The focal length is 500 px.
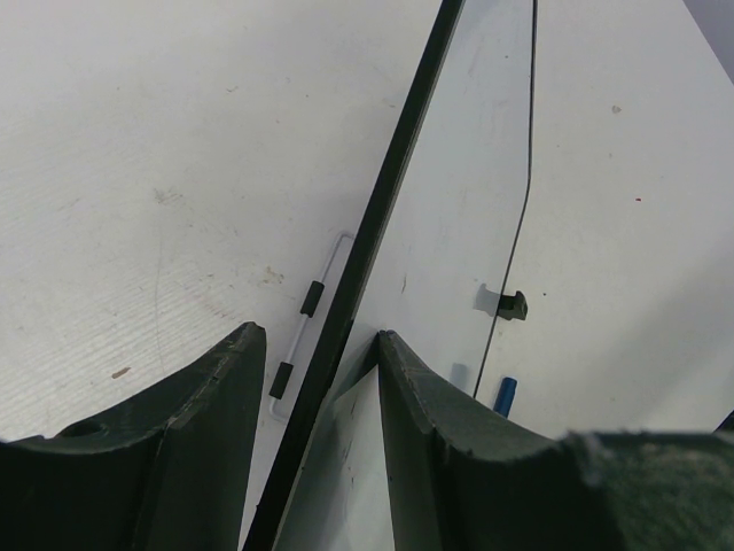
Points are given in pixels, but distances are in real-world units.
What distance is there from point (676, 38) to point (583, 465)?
0.707 meters

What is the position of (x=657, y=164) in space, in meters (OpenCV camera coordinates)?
(0.306, -0.117, 0.542)

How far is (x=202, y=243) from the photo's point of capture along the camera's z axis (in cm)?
36.2

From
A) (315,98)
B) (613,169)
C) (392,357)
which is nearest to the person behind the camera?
(392,357)

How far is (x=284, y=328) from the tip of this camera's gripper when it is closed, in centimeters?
23.1

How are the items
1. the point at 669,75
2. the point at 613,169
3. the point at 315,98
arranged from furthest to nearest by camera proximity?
the point at 669,75 → the point at 613,169 → the point at 315,98

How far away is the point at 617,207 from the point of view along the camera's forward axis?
0.512 meters

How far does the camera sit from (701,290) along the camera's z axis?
0.531 m

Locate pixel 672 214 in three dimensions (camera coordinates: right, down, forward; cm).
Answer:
(31.9, -6.4, 53.7)

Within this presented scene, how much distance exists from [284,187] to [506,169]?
17.0 centimetres

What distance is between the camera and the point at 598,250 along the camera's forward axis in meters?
0.493

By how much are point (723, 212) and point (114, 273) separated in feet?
2.012

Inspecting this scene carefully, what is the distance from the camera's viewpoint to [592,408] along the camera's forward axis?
45.9 cm

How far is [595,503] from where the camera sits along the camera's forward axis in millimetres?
32

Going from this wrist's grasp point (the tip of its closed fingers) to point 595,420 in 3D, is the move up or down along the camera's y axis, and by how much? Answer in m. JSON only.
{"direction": "down", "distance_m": 0.112}

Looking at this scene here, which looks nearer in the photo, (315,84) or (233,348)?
(233,348)

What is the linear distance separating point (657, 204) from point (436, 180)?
452mm

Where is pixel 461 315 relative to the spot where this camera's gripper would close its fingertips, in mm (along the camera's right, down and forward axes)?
(65, 2, 119)

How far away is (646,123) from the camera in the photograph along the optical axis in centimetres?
54.6

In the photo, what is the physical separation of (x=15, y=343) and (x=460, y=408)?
0.333m

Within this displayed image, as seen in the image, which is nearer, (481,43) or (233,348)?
(233,348)

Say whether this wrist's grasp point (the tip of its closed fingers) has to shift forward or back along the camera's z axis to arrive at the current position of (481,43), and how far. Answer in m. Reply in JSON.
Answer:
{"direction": "forward", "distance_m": 0.046}

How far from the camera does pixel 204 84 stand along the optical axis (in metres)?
0.384

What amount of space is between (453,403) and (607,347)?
1.453ft

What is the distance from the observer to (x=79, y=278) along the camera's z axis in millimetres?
329

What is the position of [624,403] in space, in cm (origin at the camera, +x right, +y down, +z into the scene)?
(23.9, 11.9, 47.3)

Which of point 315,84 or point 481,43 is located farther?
point 315,84
